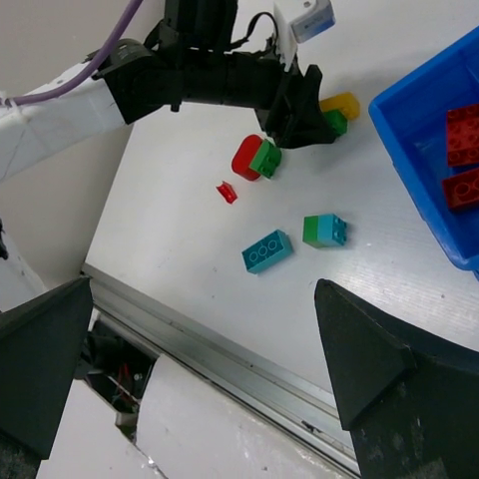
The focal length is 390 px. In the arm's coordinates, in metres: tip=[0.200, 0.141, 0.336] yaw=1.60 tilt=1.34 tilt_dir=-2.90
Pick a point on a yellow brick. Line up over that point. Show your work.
Yellow brick: pixel (344, 102)
Where the gripper would land: (439, 353)
Error right in the image ~ -0.043 m
Error up in the image ~ 0.304 m
Image right, in the arm's axes = (cos(yaw), sin(yaw)) = (cos(1.60), sin(1.60)) = (-0.029, 1.000)
Image up, in the arm's axes = (-sin(yaw), cos(yaw)) = (-1.000, -0.029)
Move = error right * image right + error up * image up = -0.043 * (-0.029, 1.000) + 0.304 * (-1.000, -0.029) = (-0.303, -0.052) m
New position = tip + move = (0.200, 0.141) + (-0.303, -0.052) = (-0.103, 0.089) m
Distance to move = sqrt((-0.303)**2 + (-0.052)**2) = 0.307 m
Lined up to begin with (within 0.02 m)? 0.307 >= 0.02, so no
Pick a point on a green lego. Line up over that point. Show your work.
Green lego: pixel (335, 119)
Where the gripper would land: (439, 353)
Error right in the image ~ -0.057 m
Error up in the image ~ 0.285 m
Image right, in the arm's axes = (cos(yaw), sin(yaw)) = (cos(1.60), sin(1.60)) = (-0.029, 1.000)
Image up, in the arm's axes = (-sin(yaw), cos(yaw)) = (-1.000, -0.029)
Move = error right * image right + error up * image up = -0.057 * (-0.029, 1.000) + 0.285 * (-1.000, -0.029) = (-0.283, -0.065) m
New position = tip + move = (0.200, 0.141) + (-0.283, -0.065) = (-0.083, 0.076) m
Distance to move = sqrt((-0.283)**2 + (-0.065)**2) = 0.290 m
Lined up to begin with (within 0.02 m)? 0.290 >= 0.02, so no
